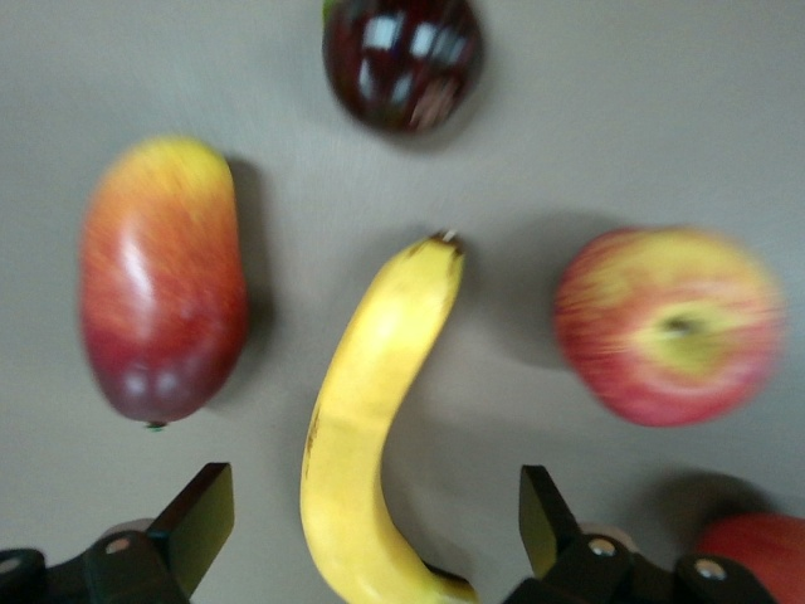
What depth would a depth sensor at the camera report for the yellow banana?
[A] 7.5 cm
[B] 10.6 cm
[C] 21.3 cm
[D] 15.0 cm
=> [C] 21.3 cm
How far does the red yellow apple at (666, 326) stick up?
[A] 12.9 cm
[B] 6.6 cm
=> [B] 6.6 cm
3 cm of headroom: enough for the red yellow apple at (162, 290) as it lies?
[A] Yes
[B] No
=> [B] No
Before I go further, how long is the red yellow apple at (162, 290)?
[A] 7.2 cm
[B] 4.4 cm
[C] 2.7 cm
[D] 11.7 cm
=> [D] 11.7 cm
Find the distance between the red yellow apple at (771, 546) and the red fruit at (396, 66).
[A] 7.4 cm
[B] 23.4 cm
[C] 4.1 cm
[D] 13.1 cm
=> [B] 23.4 cm
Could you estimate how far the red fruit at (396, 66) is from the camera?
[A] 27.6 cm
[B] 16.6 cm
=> [B] 16.6 cm
